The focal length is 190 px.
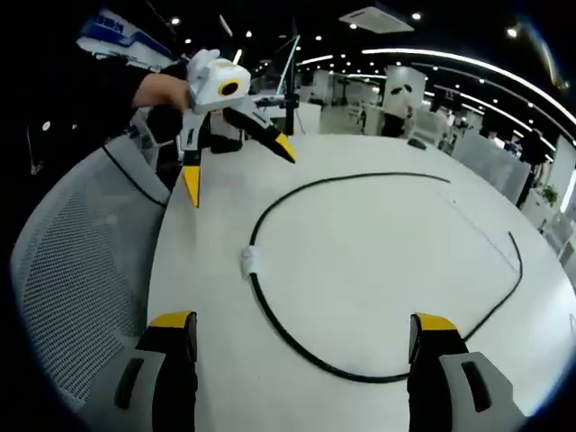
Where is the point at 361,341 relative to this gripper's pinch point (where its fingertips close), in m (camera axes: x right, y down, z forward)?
(0.057, 0.047, 0.018)

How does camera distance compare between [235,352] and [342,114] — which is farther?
[342,114]

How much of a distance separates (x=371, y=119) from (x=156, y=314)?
438.3 centimetres

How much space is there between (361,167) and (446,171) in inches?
18.23

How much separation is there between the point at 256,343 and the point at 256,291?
0.180 feet

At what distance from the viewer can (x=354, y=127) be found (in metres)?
4.092

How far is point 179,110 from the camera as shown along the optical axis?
0.595ft

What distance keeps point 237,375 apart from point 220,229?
0.619 feet

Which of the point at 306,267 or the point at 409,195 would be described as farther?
the point at 409,195

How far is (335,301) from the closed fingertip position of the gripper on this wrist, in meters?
0.066

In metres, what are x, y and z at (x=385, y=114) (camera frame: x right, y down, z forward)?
(1.653, -1.983, 2.783)

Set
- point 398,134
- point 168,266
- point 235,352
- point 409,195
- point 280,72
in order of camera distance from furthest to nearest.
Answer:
point 398,134 > point 280,72 > point 409,195 > point 168,266 > point 235,352

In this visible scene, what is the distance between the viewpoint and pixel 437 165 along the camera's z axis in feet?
2.007

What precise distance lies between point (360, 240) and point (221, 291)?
0.608ft

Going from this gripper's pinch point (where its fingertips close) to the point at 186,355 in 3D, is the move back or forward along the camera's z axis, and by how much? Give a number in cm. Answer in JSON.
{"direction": "back", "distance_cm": 6.4}

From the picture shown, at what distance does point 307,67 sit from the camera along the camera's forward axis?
429.0cm

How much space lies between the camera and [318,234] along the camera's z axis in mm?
255

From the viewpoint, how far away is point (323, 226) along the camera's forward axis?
0.269 meters

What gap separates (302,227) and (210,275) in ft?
0.456

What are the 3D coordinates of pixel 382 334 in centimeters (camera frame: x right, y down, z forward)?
(8.4, 10.7, 14.8)

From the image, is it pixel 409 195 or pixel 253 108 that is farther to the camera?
pixel 409 195

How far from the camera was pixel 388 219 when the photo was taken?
0.953ft

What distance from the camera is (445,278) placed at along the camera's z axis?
0.194 metres

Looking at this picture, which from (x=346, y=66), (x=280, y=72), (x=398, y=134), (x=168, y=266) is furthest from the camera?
(x=346, y=66)

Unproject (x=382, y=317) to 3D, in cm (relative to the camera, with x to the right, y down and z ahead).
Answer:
(8.9, 9.5, 16.2)

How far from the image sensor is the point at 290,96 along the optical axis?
64.0 cm

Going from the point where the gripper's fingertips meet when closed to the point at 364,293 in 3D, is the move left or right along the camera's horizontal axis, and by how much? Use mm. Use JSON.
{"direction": "right", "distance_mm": 71}
